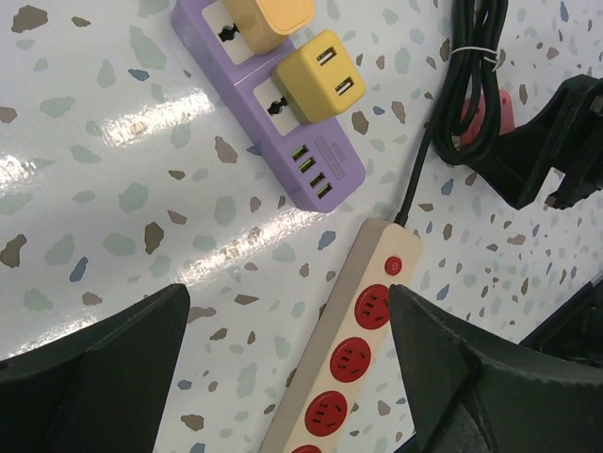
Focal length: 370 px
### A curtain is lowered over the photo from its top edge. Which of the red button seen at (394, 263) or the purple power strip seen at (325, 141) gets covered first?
The purple power strip

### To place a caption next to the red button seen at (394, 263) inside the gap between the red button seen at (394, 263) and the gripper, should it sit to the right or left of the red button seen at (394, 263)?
Left

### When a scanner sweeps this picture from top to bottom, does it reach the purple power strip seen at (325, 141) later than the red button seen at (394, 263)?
No

